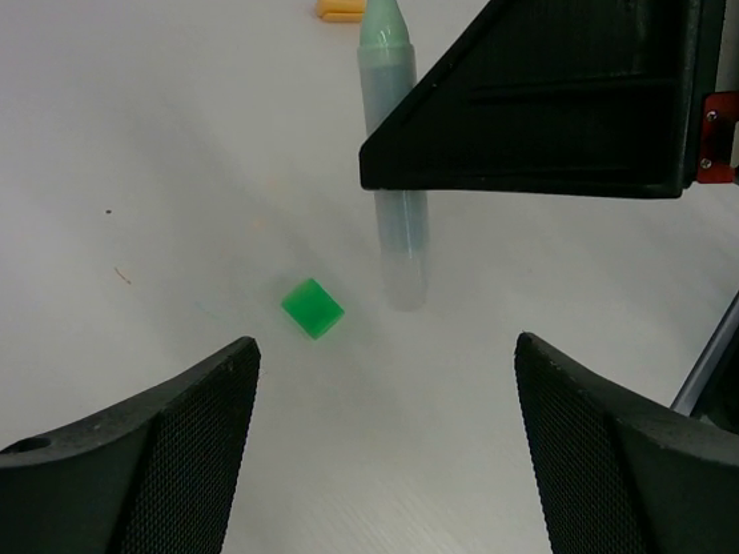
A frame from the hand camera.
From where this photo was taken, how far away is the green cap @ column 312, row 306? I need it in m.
Approx. 0.319 metres.
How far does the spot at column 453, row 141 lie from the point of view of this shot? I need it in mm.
Approx. 136 millimetres.
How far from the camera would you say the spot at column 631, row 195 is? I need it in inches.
Approx. 4.6 inches.
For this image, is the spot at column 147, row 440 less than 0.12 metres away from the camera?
Yes.
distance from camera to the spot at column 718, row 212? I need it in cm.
Approx. 48.0 centimetres.
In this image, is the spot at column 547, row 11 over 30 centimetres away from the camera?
No.
